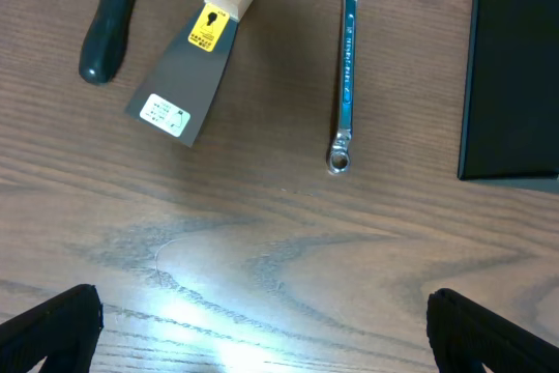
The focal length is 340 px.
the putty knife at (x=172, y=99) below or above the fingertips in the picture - Above.
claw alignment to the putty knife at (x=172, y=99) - Left 63 mm, then up 25 mm.
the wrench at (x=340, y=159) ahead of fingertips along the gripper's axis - 155 mm.
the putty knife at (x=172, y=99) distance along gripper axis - 158 mm.
